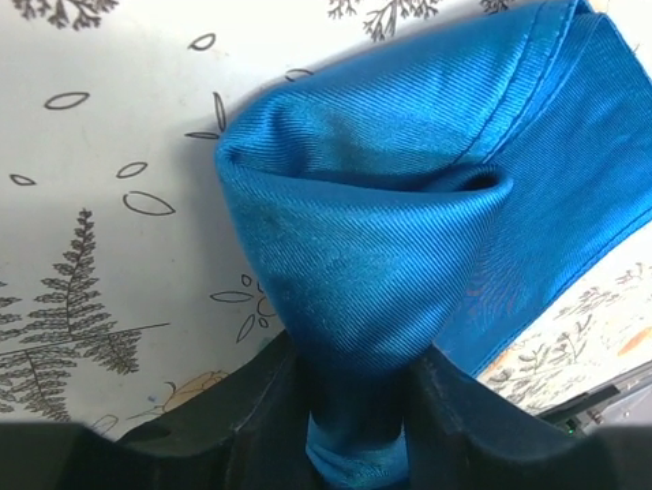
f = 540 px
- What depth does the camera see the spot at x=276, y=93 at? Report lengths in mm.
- 94 millimeters
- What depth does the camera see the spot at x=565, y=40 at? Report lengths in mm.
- 117 millimeters
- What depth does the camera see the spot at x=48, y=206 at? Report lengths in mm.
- 89 millimeters
